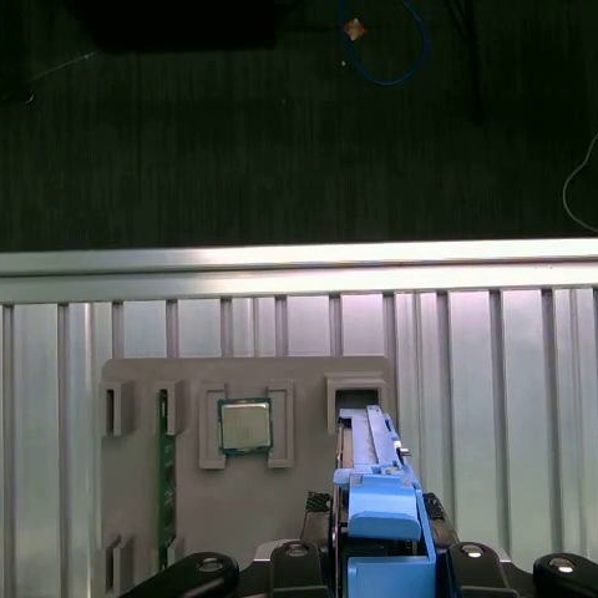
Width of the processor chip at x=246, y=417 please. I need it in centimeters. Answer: 3.5
